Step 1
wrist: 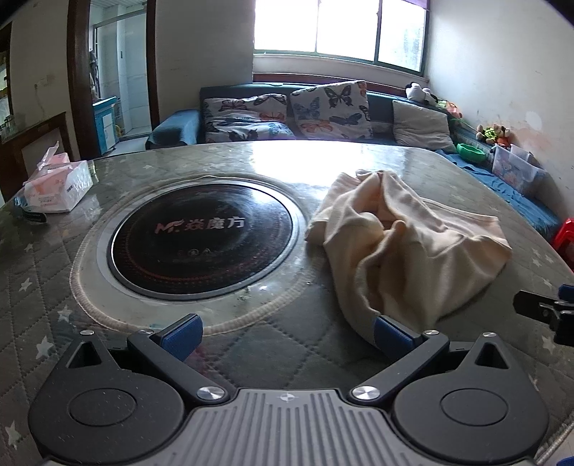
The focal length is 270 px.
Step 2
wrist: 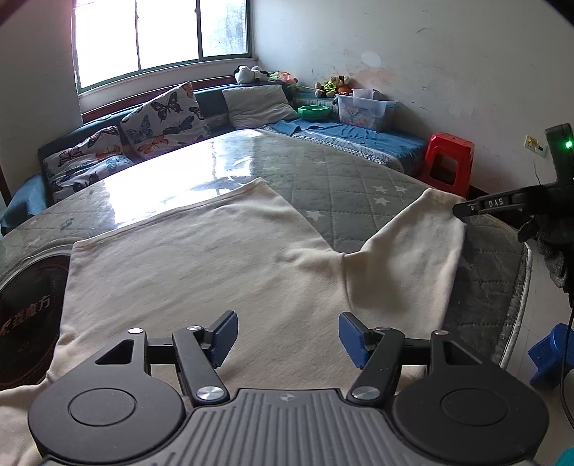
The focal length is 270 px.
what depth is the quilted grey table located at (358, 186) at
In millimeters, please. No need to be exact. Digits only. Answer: 369
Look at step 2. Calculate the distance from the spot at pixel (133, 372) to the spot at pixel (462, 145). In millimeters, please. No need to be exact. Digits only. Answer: 1697
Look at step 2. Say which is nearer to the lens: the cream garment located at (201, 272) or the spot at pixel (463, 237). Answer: cream garment located at (201, 272)
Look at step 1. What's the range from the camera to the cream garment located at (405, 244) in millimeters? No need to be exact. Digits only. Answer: 202
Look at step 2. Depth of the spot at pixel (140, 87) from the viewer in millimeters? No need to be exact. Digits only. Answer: 1851
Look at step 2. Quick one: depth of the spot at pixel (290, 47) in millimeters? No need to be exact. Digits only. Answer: 2088
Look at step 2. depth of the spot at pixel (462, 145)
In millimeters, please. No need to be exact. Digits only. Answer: 1222
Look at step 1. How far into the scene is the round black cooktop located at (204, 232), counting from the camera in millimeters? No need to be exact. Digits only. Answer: 293
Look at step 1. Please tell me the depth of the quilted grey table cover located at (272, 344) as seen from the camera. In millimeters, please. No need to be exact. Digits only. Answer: 189
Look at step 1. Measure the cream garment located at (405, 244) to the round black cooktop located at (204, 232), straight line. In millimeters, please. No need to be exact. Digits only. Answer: 212
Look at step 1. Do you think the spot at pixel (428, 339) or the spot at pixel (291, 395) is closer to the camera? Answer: spot at pixel (291, 395)
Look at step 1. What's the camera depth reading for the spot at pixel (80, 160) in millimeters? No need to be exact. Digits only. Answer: 1741
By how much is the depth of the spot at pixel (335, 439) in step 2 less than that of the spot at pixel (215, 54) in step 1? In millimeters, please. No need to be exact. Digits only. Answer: 1455
